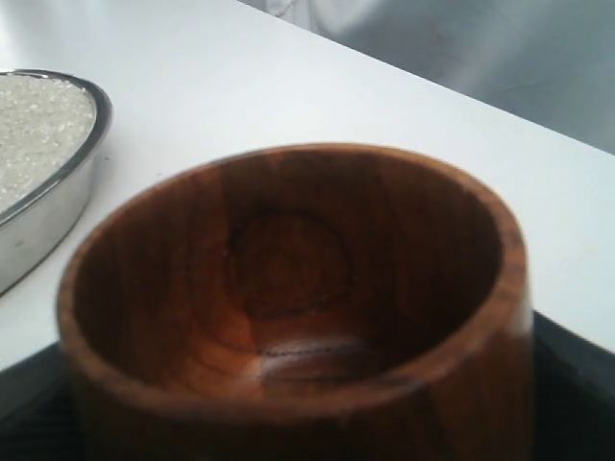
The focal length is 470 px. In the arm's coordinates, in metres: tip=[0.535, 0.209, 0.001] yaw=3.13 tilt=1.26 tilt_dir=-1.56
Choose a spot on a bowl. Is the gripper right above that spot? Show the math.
Bowl: pixel (312, 302)
Spot straight below the gripper: (316, 392)
Error right in the picture ≈ 0.001 m
Error up in the picture ≈ 0.010 m
Picture right, in the arm's axes = (cos(yaw), sin(yaw)) = (cos(3.13), sin(3.13)) = (-1.000, 0.012)
Picture up, in the arm's axes = (-sin(yaw), cos(yaw)) = (-0.012, -1.000)
Move = error right × picture right + error up × picture up = 0.001 × (-1.000, 0.012) + 0.010 × (-0.012, -1.000) = (-0.001, -0.010) m
Goal = tip + move = (0.535, 0.209) + (-0.001, -0.010) = (0.534, 0.199) m
Distance to move = √((-0.001)² + (-0.010)²) = 0.010 m
Lined up (within 0.02 m)? 0.010 < 0.02, so yes
